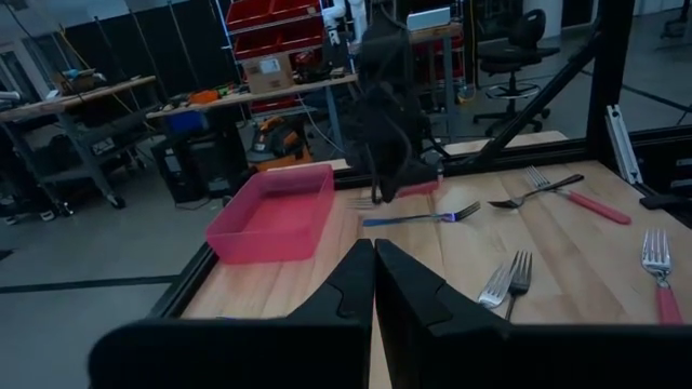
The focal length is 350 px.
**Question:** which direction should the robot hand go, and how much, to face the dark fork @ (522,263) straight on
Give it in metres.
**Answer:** 0.223 right, then 0.187 down

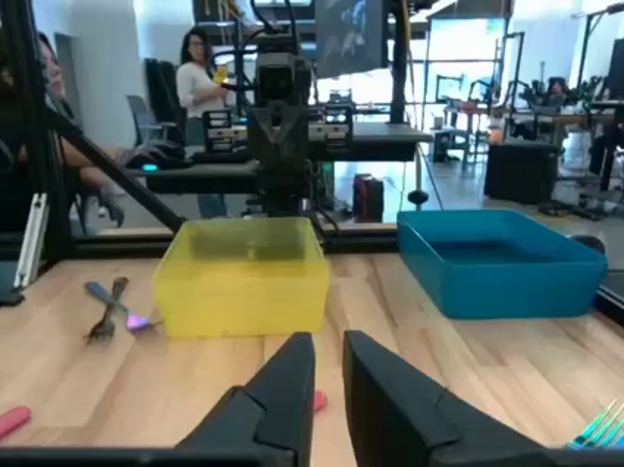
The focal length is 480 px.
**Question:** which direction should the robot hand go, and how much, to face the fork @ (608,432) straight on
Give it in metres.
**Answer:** 0.225 right, then 0.179 down

